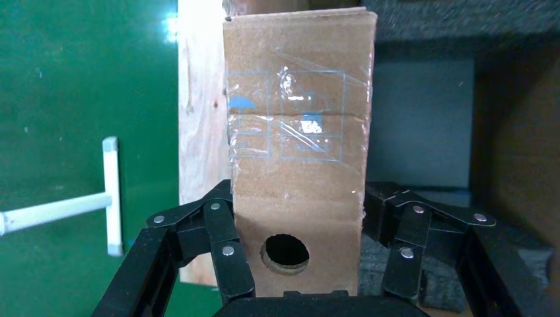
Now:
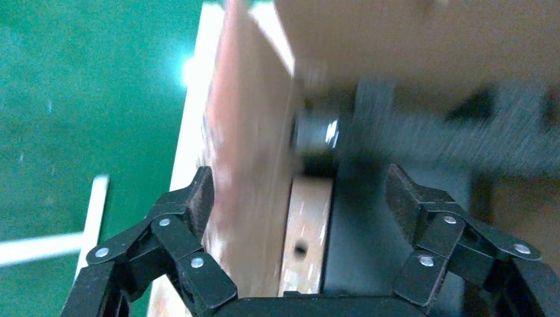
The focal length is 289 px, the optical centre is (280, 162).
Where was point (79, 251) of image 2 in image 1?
[106, 205]
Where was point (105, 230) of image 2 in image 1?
[126, 182]
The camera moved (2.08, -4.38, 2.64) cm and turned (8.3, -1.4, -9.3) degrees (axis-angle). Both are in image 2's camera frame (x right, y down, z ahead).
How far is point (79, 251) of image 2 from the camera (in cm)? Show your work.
Same point in image 1: (106, 205)
Lens distortion: small
Without the rotation = (106, 205) rotated by (-8.3, 1.4, 9.3) degrees = (103, 219)
Disparity in y = 219 - 251 = -32 px
Pixels from centre = 219 - 162 = 57 px
Depth = (focal length * move down - pixels from centre * move ahead) / disparity = (289 * (-4.38) - 57 * 2.64) / (-32) = (-1265.82 - 150.48) / (-32) = -1416.3 / (-32) = 44.3 cm
